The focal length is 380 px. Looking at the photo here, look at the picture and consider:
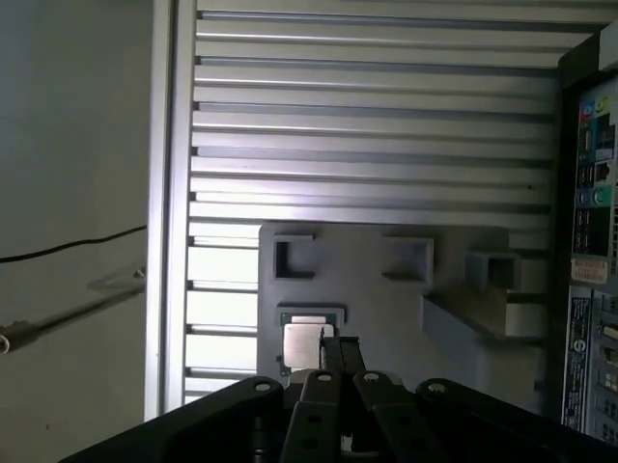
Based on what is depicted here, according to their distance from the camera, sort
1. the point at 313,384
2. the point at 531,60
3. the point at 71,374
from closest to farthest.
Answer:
the point at 313,384
the point at 531,60
the point at 71,374

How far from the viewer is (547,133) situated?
1.093ft

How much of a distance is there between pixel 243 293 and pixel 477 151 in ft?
0.795

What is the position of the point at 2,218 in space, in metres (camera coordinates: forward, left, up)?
(1.171, 0.954, 0.055)

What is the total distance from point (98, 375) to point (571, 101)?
134.6 cm

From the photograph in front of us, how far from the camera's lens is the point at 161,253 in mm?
340

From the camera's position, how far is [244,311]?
0.342 m

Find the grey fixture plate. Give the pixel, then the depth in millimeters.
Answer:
(385, 310), 335 millimeters

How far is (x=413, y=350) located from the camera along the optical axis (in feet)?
1.101

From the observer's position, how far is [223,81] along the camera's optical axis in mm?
336

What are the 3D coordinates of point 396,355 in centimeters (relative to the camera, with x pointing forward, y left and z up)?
(33.6, -7.6, -10.5)

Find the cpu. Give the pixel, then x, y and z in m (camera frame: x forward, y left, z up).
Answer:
(305, 345), at (0.321, 0.004, -0.092)

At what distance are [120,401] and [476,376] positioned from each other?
1269 mm

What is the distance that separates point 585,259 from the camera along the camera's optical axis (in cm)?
30.1

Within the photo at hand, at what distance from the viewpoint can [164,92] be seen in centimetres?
33.5

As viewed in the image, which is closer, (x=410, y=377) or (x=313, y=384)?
(x=313, y=384)

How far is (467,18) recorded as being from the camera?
331 mm

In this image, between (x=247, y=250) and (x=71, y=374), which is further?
(x=71, y=374)

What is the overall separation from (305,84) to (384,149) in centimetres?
9.0
